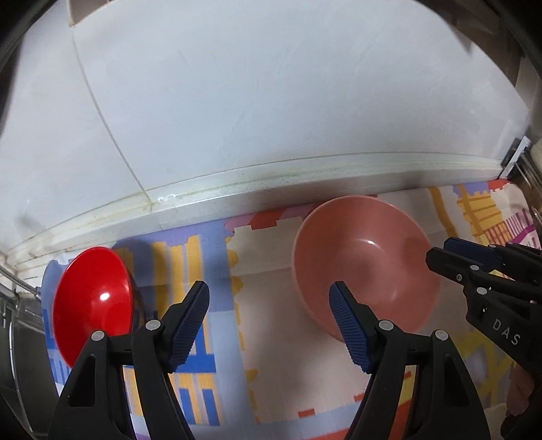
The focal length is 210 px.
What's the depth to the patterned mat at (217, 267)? 198 mm
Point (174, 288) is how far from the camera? 189 mm
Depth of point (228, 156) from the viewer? 177 mm
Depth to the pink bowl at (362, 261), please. 182 mm
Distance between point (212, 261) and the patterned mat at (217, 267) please 8 mm
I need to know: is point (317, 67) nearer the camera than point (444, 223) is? yes
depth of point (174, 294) 186 mm
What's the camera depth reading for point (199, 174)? 186 mm
